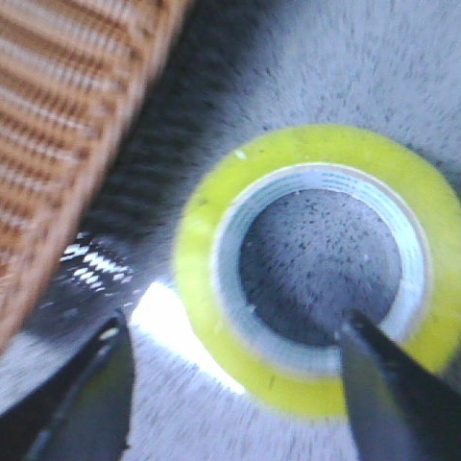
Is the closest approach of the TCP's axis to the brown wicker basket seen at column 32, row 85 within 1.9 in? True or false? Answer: false
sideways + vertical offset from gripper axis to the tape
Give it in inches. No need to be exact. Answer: right: 2 in; up: 1 in
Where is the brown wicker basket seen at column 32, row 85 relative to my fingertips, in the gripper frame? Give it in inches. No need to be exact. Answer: left: 4 in; up: 2 in; forward: 6 in
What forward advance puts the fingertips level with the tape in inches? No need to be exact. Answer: 3 in
